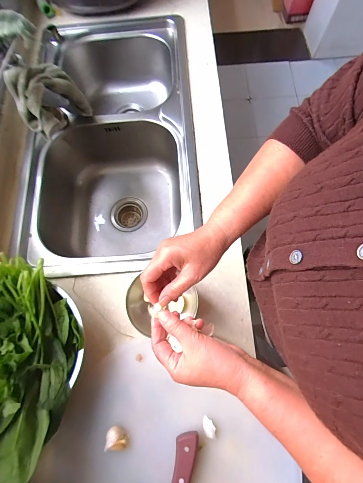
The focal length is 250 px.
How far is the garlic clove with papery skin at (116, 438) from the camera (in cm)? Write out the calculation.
Endpoints: (116, 425), (116, 451)
Actual size ≈ 4.2 cm
Size in the image = 451 - 425 = 26 px
Distance = focal length × actual size / size in the image = 250 × 4.2 / 26 = 40.4 cm
